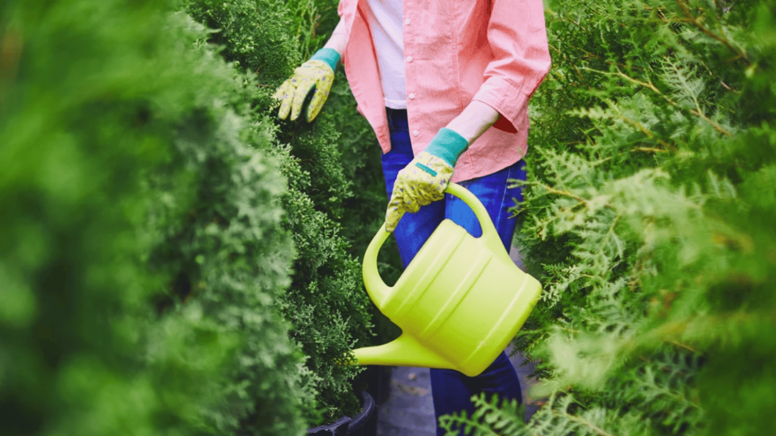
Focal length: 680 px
Operator: How much does the gardening glove at column 425, row 176 measure along its longest side, in m? Number only.
Robot: 0.25
Operator: open gripper how much for the teal glove cuff at column 447, row 146, in m? Number only.
Robot: 0.09
Operator: how wide the gardening glove at column 425, row 176 is, in m? Number only.
Robot: 0.09
